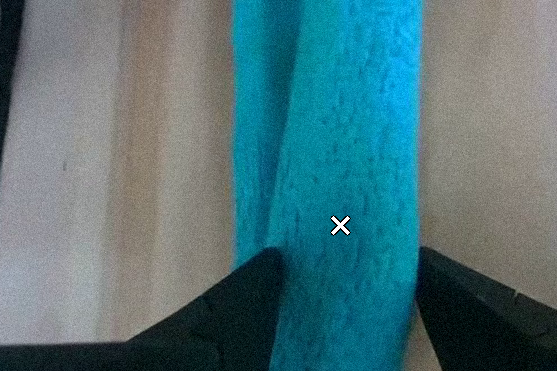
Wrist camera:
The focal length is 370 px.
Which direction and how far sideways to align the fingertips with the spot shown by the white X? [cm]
Probably 0.6 centimeters to the left.
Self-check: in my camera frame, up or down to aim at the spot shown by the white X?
Up, in the camera frame.
